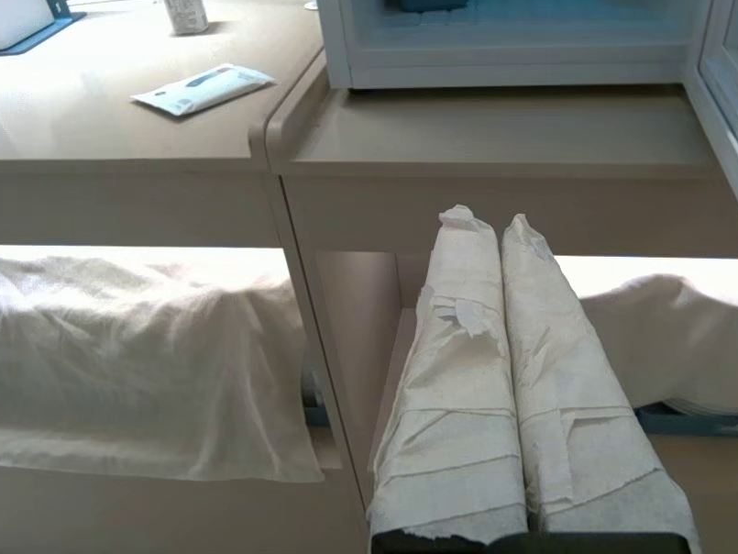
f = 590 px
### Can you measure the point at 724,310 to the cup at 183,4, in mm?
823 millimetres

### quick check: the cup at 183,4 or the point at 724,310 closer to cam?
the point at 724,310

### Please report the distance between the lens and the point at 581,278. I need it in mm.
743 millimetres

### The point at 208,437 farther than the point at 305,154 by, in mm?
360 millimetres

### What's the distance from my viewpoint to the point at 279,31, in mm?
852 millimetres

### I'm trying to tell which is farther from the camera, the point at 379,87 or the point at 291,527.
the point at 291,527

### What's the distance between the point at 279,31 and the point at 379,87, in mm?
317 millimetres

